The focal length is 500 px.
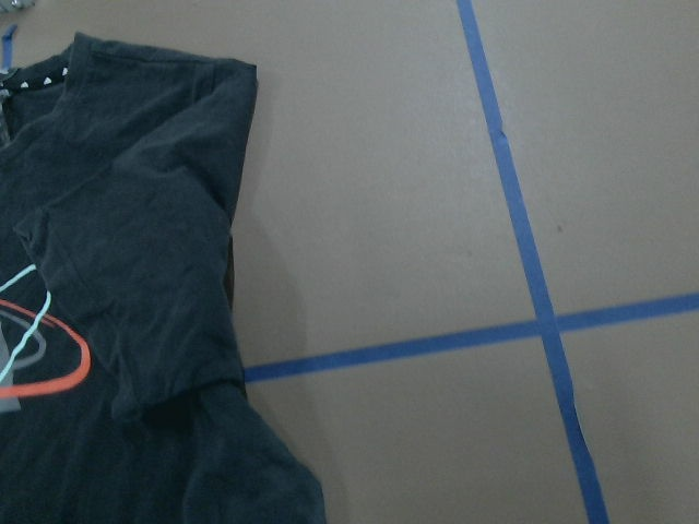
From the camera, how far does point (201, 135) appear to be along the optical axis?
1.195 ft

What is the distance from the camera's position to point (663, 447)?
0.26 meters

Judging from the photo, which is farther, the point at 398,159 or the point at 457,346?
the point at 398,159

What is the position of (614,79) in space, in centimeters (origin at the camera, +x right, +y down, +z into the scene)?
(17.1, -11.8, 32.8)

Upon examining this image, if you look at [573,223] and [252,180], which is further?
[252,180]

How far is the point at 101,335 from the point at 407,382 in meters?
0.20

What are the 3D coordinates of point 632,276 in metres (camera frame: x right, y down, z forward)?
(0.160, 0.009, 0.286)

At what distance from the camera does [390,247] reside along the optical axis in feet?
1.06

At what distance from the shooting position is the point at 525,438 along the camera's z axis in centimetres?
27.0

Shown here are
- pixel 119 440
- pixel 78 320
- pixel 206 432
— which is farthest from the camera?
pixel 78 320

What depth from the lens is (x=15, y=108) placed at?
42.7cm

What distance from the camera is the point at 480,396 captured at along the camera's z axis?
0.924ft

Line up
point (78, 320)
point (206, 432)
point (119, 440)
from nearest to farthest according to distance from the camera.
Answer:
point (206, 432) → point (119, 440) → point (78, 320)

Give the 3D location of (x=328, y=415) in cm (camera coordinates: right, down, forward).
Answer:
(-1.3, 9.1, 29.6)

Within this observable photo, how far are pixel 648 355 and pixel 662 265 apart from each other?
0.172 ft

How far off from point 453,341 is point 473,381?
0.03 metres

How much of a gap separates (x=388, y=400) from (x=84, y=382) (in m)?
0.20

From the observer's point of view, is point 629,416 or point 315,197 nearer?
point 629,416

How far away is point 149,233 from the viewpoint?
1.131ft

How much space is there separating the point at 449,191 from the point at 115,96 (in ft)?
0.94

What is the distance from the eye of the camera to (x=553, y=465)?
263mm

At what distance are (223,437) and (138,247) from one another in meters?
0.14

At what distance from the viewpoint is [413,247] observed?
319 mm
